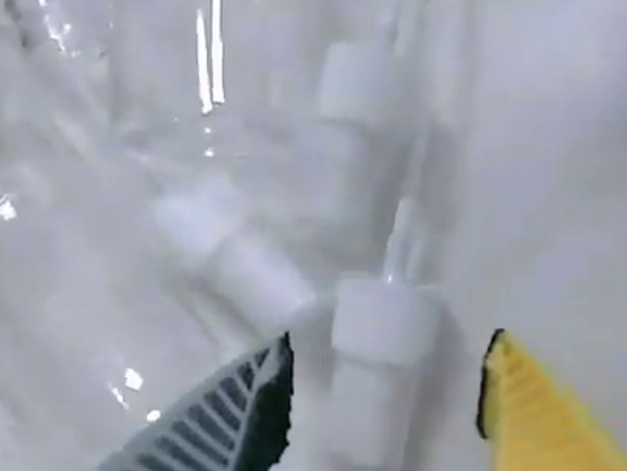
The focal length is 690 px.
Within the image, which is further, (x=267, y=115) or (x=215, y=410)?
(x=267, y=115)

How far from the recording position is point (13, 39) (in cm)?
21.4

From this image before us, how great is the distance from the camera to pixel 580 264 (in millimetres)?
177

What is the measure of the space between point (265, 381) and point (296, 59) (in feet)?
0.382

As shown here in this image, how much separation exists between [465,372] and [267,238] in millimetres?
62

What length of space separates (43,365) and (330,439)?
8.1 centimetres

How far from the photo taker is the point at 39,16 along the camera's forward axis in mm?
212

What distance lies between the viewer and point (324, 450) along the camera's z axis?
176 millimetres

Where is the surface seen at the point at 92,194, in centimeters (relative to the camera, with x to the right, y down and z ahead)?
(-6.2, -1.2, 19.9)

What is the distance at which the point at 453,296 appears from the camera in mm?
180

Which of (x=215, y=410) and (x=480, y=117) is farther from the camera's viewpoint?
(x=480, y=117)

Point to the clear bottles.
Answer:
(144, 102)

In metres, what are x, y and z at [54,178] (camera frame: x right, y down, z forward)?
(-0.073, -0.016, 0.202)

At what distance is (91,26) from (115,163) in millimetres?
43

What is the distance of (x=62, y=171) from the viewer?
0.202 meters

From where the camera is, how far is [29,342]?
0.633ft

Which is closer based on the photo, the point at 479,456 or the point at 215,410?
the point at 215,410

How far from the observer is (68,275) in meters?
0.195
